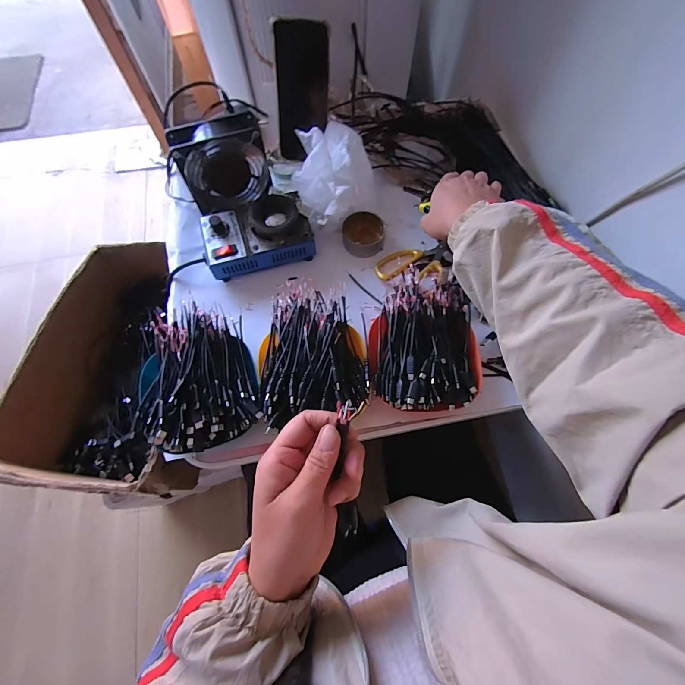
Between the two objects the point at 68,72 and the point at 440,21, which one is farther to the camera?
the point at 68,72

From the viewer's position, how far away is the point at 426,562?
26.4cm

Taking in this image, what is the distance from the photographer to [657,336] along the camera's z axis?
240 mm

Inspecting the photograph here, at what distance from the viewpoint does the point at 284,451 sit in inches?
9.75

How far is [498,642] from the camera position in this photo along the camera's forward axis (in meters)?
0.180

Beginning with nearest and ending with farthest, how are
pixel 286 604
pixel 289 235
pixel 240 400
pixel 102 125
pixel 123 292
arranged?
pixel 286 604, pixel 240 400, pixel 289 235, pixel 123 292, pixel 102 125

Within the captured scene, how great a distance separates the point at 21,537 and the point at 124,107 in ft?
5.275

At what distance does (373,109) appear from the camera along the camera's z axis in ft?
2.125

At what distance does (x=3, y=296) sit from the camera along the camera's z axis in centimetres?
114.3

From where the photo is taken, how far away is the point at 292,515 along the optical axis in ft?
0.743

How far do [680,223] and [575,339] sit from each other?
24.7cm

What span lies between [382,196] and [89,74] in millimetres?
1799

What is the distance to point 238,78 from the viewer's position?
66.7 centimetres

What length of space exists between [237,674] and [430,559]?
15.3cm

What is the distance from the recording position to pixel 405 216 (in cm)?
54.6

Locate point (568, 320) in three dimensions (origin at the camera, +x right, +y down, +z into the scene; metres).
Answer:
(0.180, -0.016, 0.272)

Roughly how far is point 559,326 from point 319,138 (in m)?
0.415

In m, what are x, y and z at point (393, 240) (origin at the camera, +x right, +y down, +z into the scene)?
(0.081, -0.154, 0.545)

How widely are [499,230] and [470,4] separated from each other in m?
0.684

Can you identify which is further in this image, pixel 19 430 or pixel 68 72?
pixel 68 72

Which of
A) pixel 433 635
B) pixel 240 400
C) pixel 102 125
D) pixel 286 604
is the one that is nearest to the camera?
pixel 433 635

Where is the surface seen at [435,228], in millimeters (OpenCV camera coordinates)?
(116, -139, 437)

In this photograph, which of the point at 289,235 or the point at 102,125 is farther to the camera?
the point at 102,125
